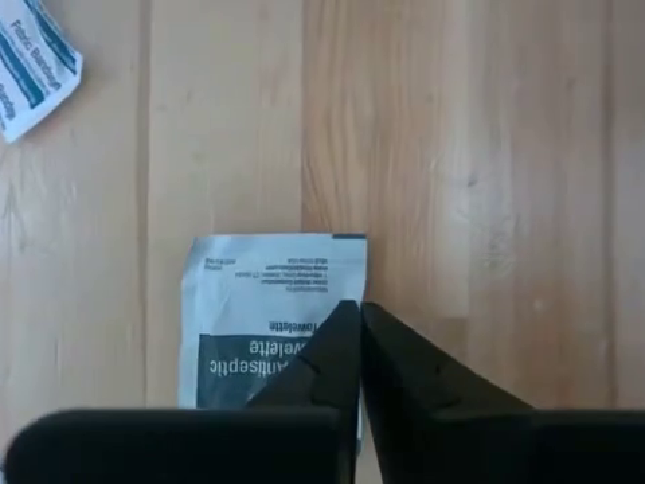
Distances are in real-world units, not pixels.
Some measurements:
- est. distance point 102,268 to point 230,38: 2.8 inches.
- point 102,268 depth value: 4.7 inches.
- straight-line distance point 55,176 to point 429,20: 4.4 inches.
- point 55,176 z distance from camera: 4.8 inches.
